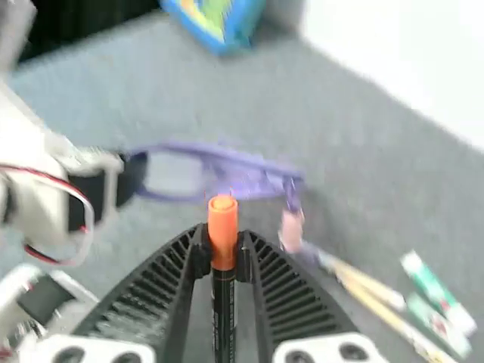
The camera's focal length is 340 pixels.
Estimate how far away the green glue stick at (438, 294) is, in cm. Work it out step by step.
Physical size: about 2.0 cm
Endpoints: (430, 301), (445, 288)
Apparent size = sqrt((445 - 430)^2 + (301 - 288)^2) = 20 px
Distance from the camera = focal length * physical size / apparent size = 340 * 2.0 / 20 = 34.0 cm
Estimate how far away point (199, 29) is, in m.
0.586
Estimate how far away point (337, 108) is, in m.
0.523
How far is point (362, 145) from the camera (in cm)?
47.9
